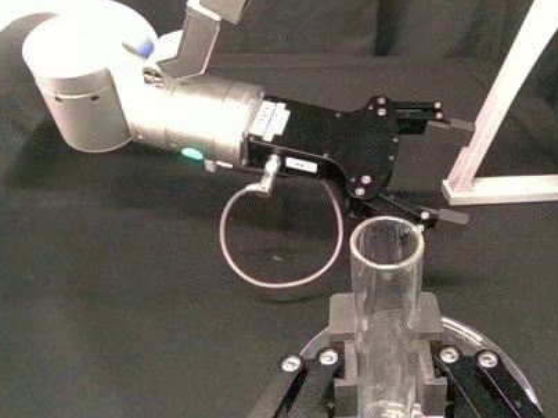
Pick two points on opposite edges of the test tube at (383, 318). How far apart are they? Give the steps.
True size ~ 1.5 cm
Opposite edges: (356, 318), (418, 318)
Size in pixels = 418 - 356 = 62 px
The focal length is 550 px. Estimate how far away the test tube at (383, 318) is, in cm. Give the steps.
Distance = focal length * true size / size in pixels = 550 * 1.5 / 62 = 13.3 cm
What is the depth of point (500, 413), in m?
0.117
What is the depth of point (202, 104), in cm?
35.5
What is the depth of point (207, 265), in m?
0.421
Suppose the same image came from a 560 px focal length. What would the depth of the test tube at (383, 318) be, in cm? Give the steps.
Distance = focal length * true size / size in pixels = 560 * 1.5 / 62 = 13.5 cm
